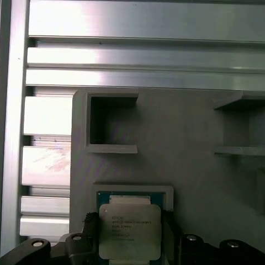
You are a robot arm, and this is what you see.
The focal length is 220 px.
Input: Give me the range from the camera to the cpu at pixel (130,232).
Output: approx. 14.6 centimetres
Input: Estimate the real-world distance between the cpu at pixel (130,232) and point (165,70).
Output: approx. 12.4 centimetres
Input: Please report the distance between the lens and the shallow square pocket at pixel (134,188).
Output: approx. 15.4 centimetres
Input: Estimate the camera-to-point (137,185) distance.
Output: approx. 15.5 centimetres
